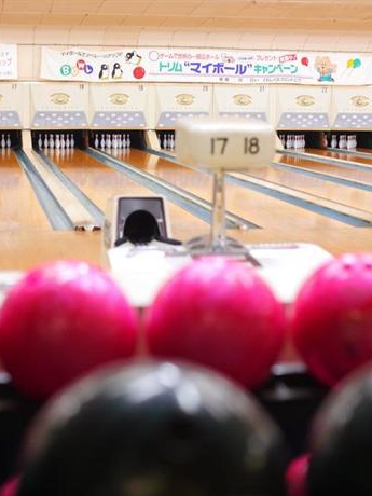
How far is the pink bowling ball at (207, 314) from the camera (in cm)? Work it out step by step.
Opposite edges: (152, 299), (284, 344)
Real size: about 16.8 cm
Apparent size = sqrt((284 - 152)^2 + (344 - 299)^2) = 139 px
Focal length: about 790 px
Distance from the camera = focal length * real size / apparent size = 790 * 16.8 / 139 = 95.5 cm
